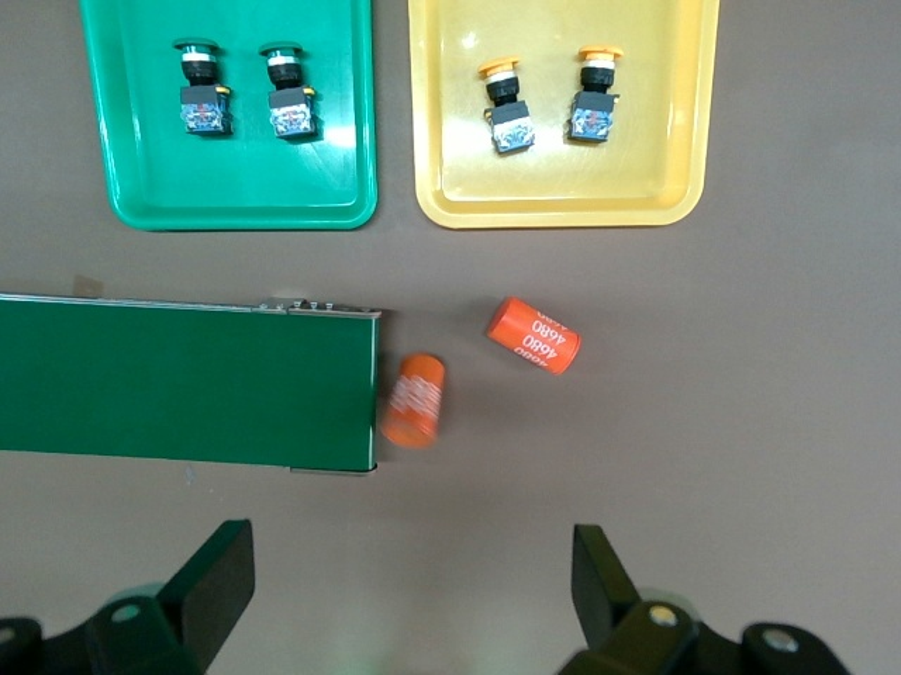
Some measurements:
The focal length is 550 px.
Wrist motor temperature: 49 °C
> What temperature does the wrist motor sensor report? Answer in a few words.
49 °C
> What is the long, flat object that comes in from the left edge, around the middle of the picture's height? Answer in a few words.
A green conveyor belt
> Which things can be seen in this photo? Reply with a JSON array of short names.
["green tray", "yellow tray", "push-button switches", "orange cylinders", "green conveyor belt", "black gripper fingers"]
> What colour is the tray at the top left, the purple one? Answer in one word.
Green
> Where does the yellow tray at pixel <563, 190> lie vertically with respect to the gripper's line of approach, according to the wrist camera? In cm, please. Tell me briefly.
Jog 16.1cm up.
> The yellow tray at pixel <563, 190> left of the gripper?
Nope
> If the end effector travels 20cm straight along where it's pointed, does it stop short of the yellow tray at pixel <563, 190>?
Yep
